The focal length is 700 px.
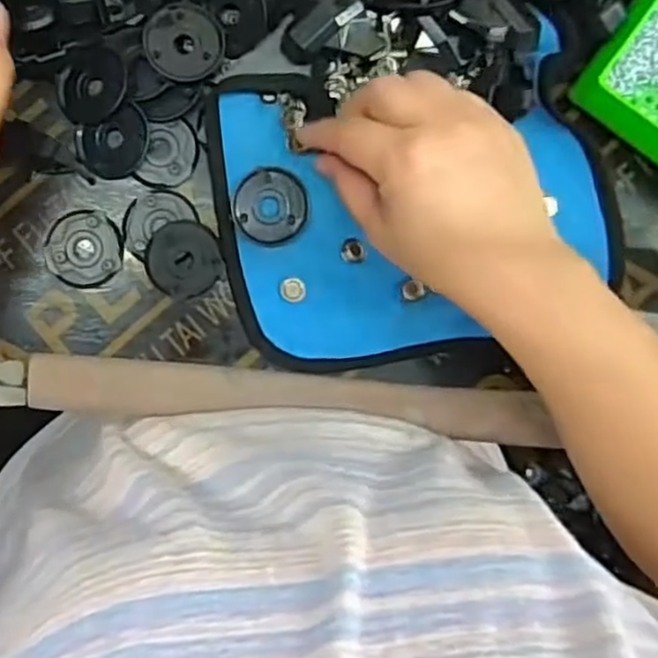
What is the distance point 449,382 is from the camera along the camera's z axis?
1.391 ft

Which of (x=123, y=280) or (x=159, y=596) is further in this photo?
(x=123, y=280)

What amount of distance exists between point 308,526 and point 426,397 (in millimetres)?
145

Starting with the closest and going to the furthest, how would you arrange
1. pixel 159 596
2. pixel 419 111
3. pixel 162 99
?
1. pixel 159 596
2. pixel 419 111
3. pixel 162 99

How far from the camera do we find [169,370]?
0.39 meters

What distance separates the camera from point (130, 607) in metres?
0.25

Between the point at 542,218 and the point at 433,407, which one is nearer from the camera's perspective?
the point at 542,218

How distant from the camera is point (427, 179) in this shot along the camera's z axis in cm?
32.1

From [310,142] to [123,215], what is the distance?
4.29 inches

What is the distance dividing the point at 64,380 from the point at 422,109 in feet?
0.76

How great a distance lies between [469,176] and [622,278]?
15.5 centimetres

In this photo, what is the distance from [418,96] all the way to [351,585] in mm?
213

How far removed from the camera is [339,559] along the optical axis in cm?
27.1

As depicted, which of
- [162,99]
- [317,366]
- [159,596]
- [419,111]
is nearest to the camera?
[159,596]

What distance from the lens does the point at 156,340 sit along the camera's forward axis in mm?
383

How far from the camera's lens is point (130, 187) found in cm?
36.9

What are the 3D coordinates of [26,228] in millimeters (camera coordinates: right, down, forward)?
(-167, -56, 358)

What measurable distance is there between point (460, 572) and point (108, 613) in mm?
126

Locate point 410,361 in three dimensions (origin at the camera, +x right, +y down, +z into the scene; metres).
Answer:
(0.041, 0.016, 0.419)

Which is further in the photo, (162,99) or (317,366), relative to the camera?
(317,366)

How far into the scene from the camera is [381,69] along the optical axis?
0.38 meters

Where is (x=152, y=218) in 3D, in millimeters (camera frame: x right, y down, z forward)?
(-99, -62, 374)

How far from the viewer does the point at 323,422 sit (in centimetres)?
37.8
